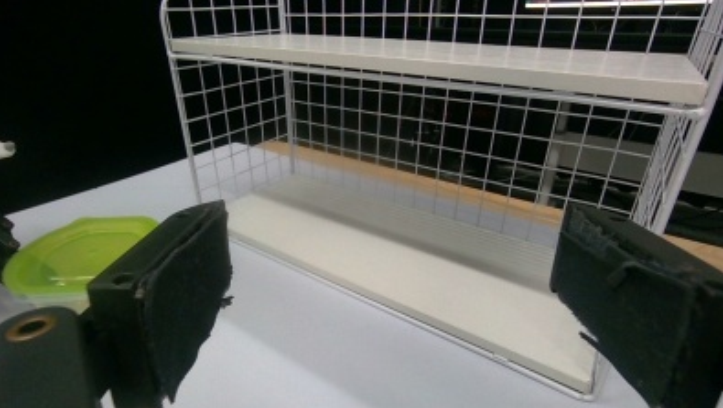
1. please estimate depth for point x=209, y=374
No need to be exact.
approx. 11 in
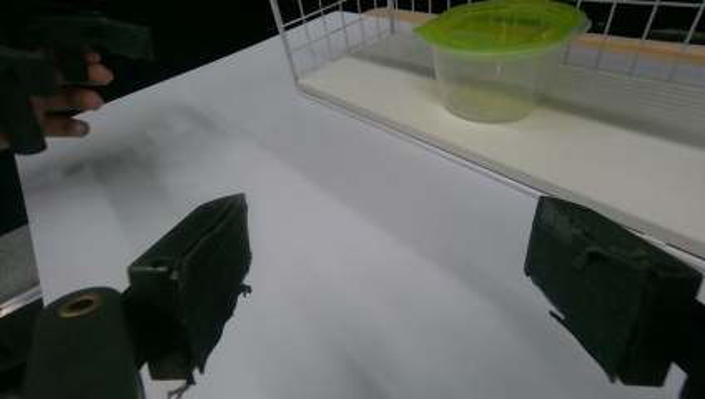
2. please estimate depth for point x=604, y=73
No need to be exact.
approx. 12 in
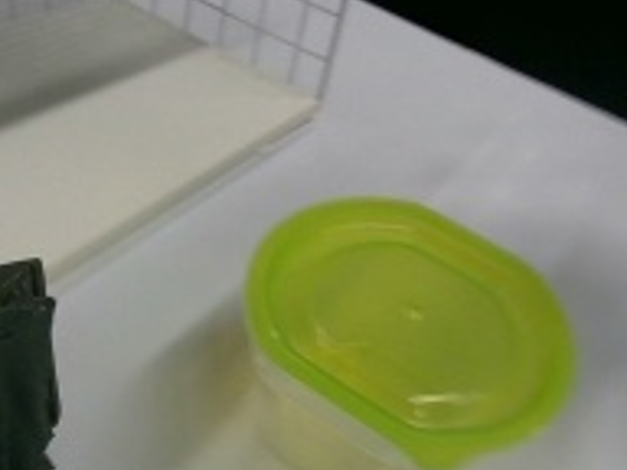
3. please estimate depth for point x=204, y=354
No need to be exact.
approx. 10 in
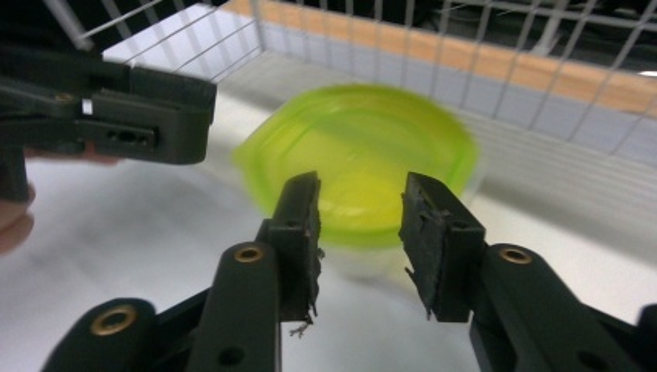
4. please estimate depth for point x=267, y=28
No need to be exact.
approx. 17 in
